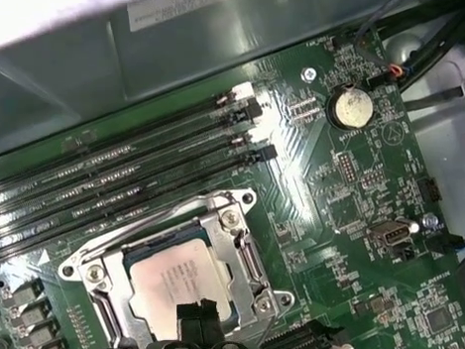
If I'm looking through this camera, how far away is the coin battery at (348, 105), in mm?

I'd say 195 millimeters.

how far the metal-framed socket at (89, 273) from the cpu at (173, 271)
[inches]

Estimated: 1.5 inches.

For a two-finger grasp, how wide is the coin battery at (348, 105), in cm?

Maybe 2.3 centimeters.

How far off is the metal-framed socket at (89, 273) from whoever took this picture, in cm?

Around 18.5 centimeters.

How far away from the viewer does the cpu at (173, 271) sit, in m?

0.186 meters, roughly.

